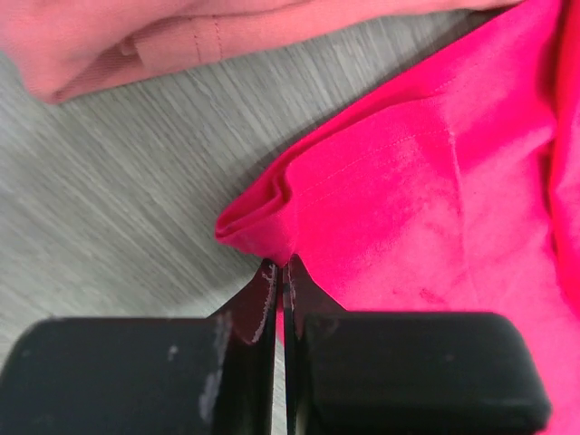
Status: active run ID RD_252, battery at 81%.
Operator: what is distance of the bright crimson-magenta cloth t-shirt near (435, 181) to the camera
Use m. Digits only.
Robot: 0.171
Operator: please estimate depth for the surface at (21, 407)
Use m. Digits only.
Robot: 0.029
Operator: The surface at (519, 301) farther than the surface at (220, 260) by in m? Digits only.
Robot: 0.087
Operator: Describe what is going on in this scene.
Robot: A dark two-fingered gripper is at the edge of a bright pink-red piece of fabric, where the cloth is bunched into a fold. The fabric lies on a grey surface with a wood-like grain. A paler, salmon-pink folded cloth is at the top left.
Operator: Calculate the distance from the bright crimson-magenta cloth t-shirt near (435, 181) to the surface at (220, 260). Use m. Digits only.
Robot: 0.108
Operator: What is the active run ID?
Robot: RD_252
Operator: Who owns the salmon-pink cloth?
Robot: The photo can't tell me that.
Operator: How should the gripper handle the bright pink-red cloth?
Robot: Pinch a fold of the fabric firmly but gently, and lift it slowly so that it doesn't slip or snag.
